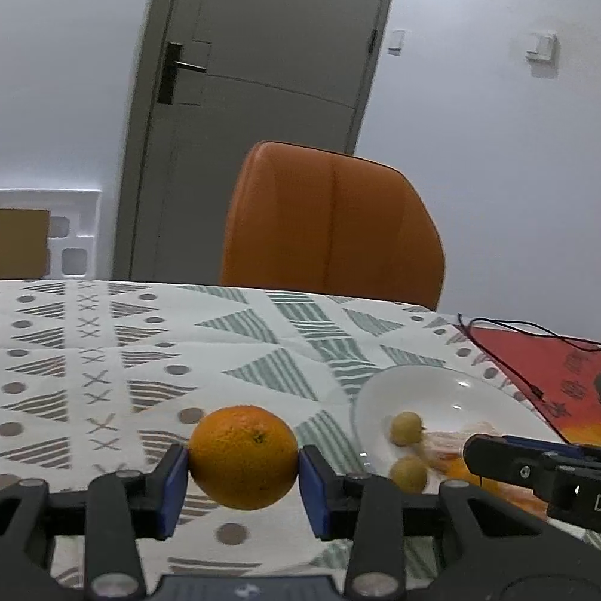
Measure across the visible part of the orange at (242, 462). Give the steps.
True size ≈ 3.7 cm
Edges: (242, 405), (242, 509)
Size in the image = 509 - 405 = 104 px
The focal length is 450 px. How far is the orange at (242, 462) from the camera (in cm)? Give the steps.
Distance from the camera = focal length · true size / size in the image = 450 · 3.7 / 104 = 16.0 cm
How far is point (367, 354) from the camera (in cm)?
43.9
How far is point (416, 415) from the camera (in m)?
0.317
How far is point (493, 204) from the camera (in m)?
1.019
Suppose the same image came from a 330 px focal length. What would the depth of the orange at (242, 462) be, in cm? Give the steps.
Distance from the camera = focal length · true size / size in the image = 330 · 3.7 / 104 = 11.7 cm
